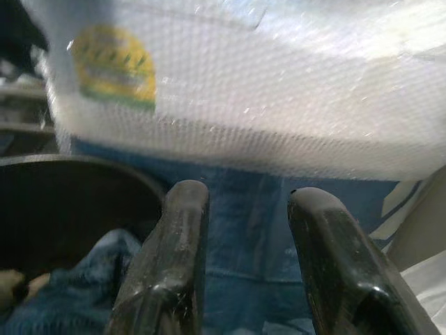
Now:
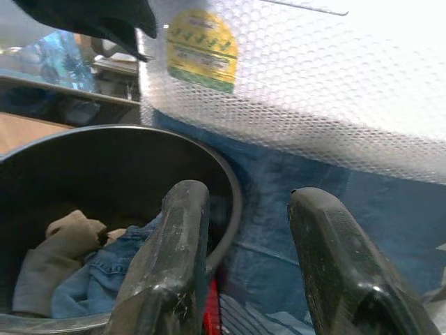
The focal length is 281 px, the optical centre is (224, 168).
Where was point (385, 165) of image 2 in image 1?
[312, 168]
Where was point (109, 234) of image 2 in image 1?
[29, 285]
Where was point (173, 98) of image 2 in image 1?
[90, 121]
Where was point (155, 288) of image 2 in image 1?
on the gripper
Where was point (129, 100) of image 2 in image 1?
[42, 127]
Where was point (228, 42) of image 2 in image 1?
[143, 58]
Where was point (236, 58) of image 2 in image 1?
[153, 74]
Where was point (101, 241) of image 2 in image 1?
[18, 296]
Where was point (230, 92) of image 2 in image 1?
[152, 110]
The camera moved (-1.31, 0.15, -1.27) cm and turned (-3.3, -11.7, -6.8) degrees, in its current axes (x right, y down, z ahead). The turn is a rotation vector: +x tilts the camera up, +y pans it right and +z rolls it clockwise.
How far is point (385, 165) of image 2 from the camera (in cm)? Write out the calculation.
In image 1: (312, 168)
Lens distortion: small
Without the rotation = (312, 168) rotated by (3.3, 11.7, 6.8) degrees = (381, 166)
Disparity in x = 381 - 385 = -4 px, too small to triangulate
Depth ≈ 33.6 cm
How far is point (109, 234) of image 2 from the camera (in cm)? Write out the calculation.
In image 1: (29, 285)
Lens distortion: small
Without the rotation = (29, 285) rotated by (3.3, 11.7, 6.8) degrees = (97, 237)
Disparity in x = 97 - 109 = -12 px
Pixels from centre = 97 - 224 = -127 px
Depth = (focal length × move right - pixels from centre × move ahead) / disparity = (281 × (-1.31) - (-127) × (-1.27)) / (-12) = (-368.11 - 161.29) / (-12) = -529.4 / (-12) = 44.1 cm
